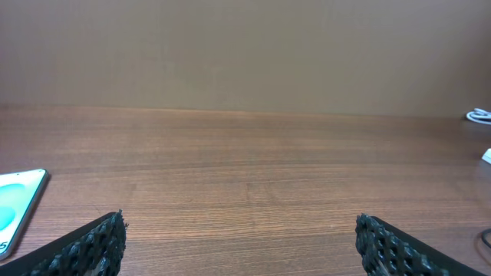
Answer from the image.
How far to go forward till I'm level with the phone?
199 mm ahead.
Would you say the phone is left or right of the gripper?
Left, as far as I can tell.
